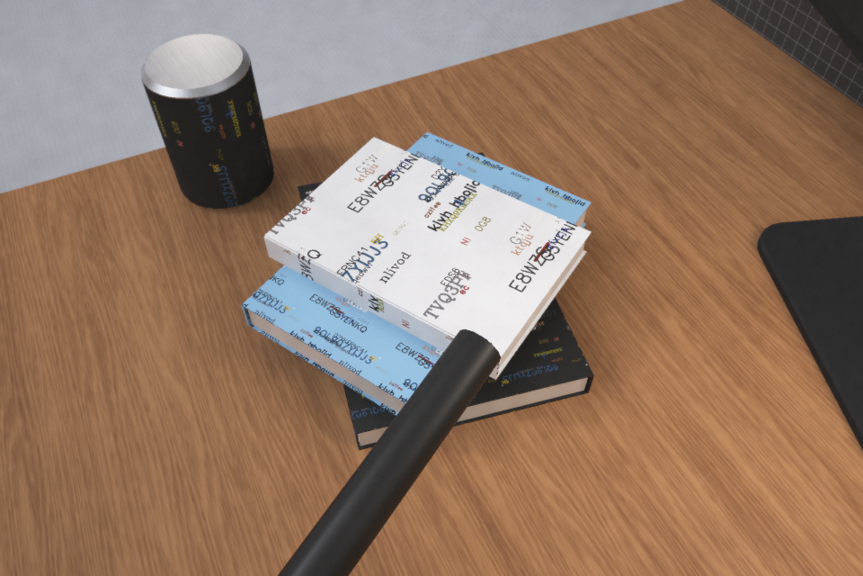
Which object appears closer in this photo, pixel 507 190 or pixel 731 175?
pixel 507 190

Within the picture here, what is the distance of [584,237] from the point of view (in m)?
0.462

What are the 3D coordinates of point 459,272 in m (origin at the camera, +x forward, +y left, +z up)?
(0.443, -0.017, 0.010)

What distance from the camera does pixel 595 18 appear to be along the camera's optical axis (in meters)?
2.082

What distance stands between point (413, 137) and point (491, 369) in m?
0.353

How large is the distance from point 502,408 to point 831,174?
355mm

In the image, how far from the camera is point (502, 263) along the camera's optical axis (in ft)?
1.469

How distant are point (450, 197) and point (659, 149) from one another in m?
0.225

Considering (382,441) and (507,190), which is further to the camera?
(507,190)

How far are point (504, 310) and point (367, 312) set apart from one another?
8.5 centimetres

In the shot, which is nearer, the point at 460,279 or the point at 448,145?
the point at 460,279

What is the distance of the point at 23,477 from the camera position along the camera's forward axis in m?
0.425

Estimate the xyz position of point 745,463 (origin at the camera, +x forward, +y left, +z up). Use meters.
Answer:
(0.430, -0.185, -0.103)

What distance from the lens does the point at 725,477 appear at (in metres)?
0.424

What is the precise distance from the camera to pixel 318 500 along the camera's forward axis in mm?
416

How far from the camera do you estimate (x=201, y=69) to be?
496mm

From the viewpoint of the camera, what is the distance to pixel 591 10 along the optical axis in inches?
83.06

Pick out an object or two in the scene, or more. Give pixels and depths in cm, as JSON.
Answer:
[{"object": "can", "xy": [209, 120], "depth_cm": 49.8}]
